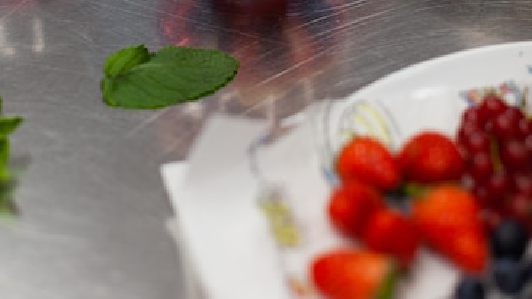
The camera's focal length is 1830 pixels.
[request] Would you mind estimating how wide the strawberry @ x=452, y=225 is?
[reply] 0.024 m
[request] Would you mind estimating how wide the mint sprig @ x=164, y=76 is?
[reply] 0.024 m
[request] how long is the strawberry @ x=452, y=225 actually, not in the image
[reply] 0.035 m
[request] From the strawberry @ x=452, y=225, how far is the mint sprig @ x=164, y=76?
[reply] 0.143 m
